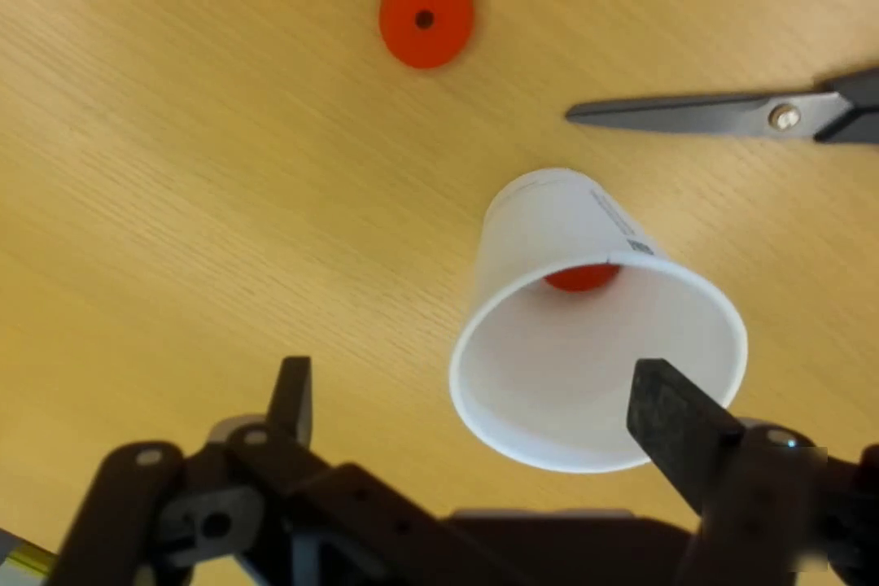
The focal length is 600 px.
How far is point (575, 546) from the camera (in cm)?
8.9
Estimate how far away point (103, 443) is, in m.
0.41
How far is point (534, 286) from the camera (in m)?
0.29
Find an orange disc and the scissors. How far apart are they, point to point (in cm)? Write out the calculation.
Orange disc: pixel (425, 25), depth ≈ 23.5 cm
Scissors: pixel (830, 115), depth ≈ 23.3 cm
Offset across the image ≈ 16.2 cm
Depth offset = 23.5 - 23.3 = 0.2 cm
Distance = sqrt(offset across the image^2 + depth offset^2) = sqrt(16.2^2 + 0.2^2) = 16.2 cm
